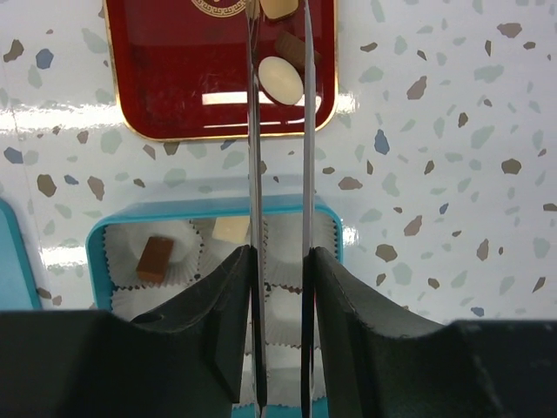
<question>With sorted(objs, key=lambda o: -o.x), would the brown cube @ (155, 257) appear before or after a detection at the image's centre column?</question>
<answer>after</answer>
<question>If the goal is to get the brown cube @ (155, 257) nearer the photo's vertical midline, should I tap its left or right side?</question>
<answer>left</answer>
<question>To get the red tray @ (178, 50) out of the picture by the shortest sideways route, do I slide it left or right?</question>
<answer>left</answer>
